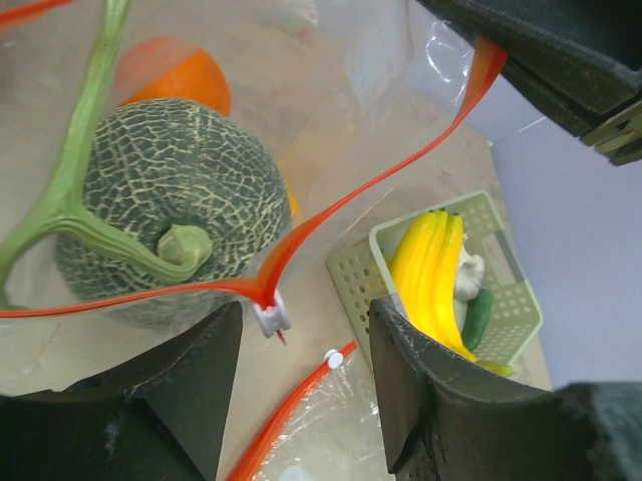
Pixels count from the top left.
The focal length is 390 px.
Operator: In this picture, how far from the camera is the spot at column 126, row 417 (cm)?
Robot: I'd estimate 6.1 cm.
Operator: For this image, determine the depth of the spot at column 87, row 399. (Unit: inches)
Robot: Looks like 2.3 in.
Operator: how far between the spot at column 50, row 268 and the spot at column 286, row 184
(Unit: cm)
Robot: 23.8 cm
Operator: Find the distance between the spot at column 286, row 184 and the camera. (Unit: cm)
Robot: Roughly 43.4 cm from the viewpoint.
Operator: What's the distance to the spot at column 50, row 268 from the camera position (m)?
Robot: Its depth is about 0.262 m.
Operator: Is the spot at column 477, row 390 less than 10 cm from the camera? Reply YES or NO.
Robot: YES
